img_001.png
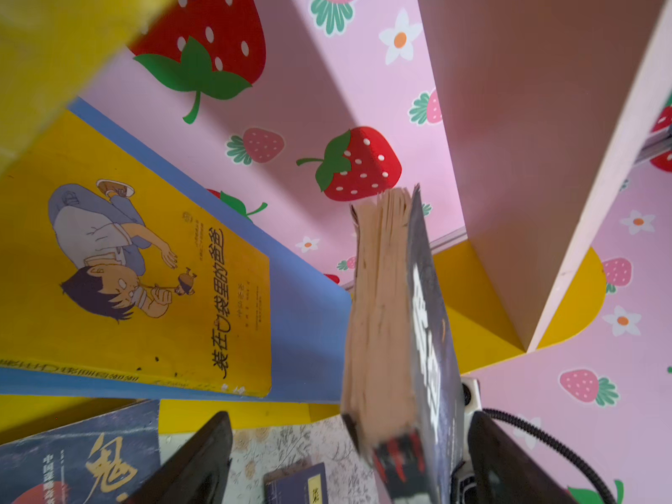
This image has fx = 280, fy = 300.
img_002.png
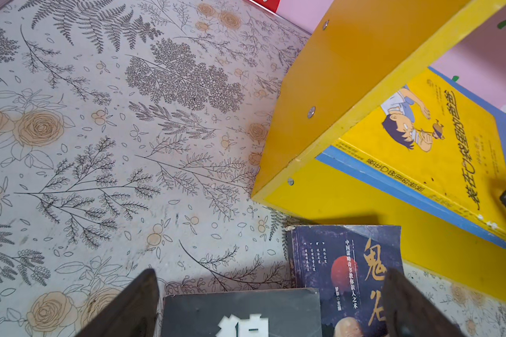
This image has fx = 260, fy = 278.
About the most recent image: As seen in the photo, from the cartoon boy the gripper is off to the left.
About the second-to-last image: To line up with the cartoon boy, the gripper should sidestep left.
